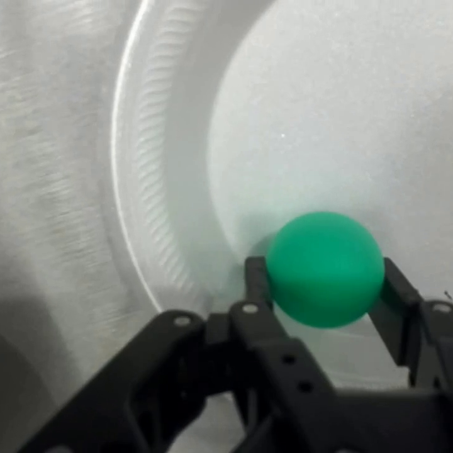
Looking at the plate seen at column 425, row 117 and the ball, the one further back is the plate.
The real width of the ball is roughly 3.8 cm.
